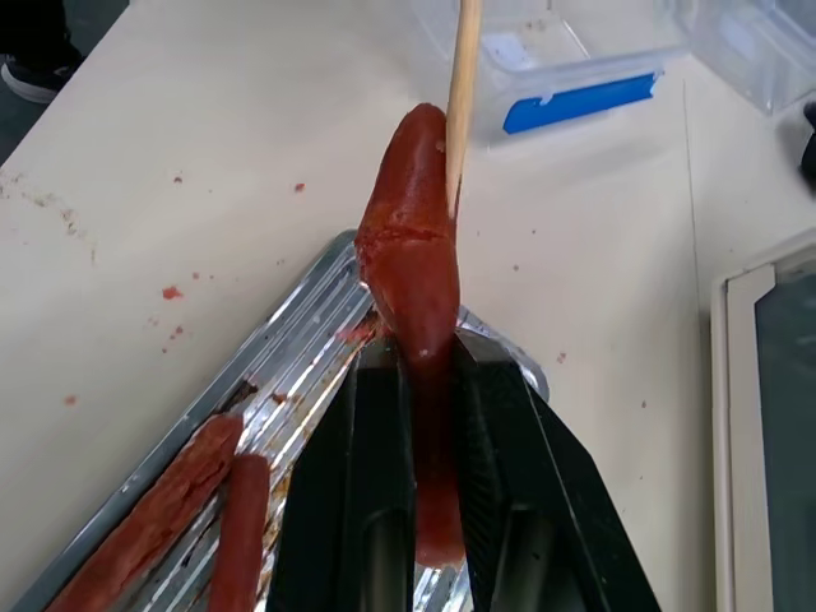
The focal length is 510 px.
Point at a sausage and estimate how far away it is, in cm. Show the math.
Location: (412, 274)
Edge pixels: (398, 126), (424, 564)
Apparent span = sqrt((424 - 398)^2 + (564 - 126)^2) = 439 px
Physical span ≈ 7.9 cm
Distance from the camera = focal length * physical span / apparent span = 510 * 7.9 / 439 = 9.2 cm
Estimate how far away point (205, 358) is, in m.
0.21
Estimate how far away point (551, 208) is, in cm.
33.1
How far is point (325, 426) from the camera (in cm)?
6.8
